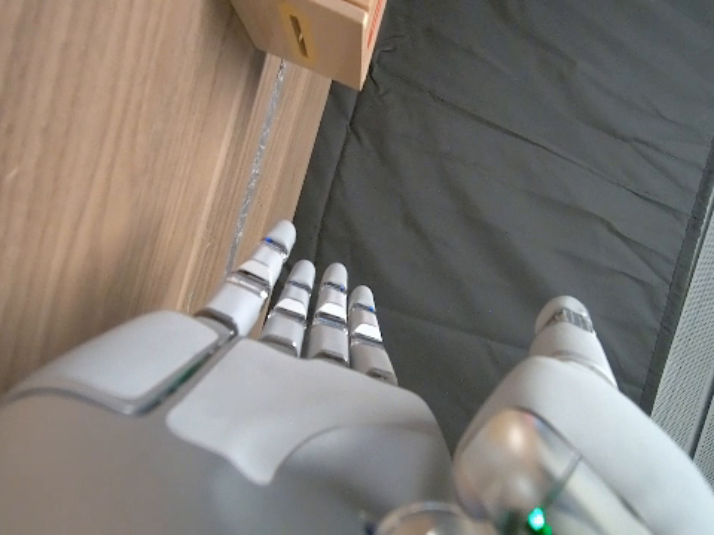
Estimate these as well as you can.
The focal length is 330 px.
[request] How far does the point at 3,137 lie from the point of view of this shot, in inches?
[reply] Close to 4.4 in.
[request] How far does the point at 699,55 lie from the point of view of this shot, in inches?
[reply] Close to 27.6 in.
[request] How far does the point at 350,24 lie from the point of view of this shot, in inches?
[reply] Close to 7.5 in.
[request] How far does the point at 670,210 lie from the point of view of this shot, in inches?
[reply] Close to 27.0 in.
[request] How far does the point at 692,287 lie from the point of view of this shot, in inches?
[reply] Close to 52.1 in.
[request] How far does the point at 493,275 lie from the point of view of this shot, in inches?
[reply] Close to 25.4 in.
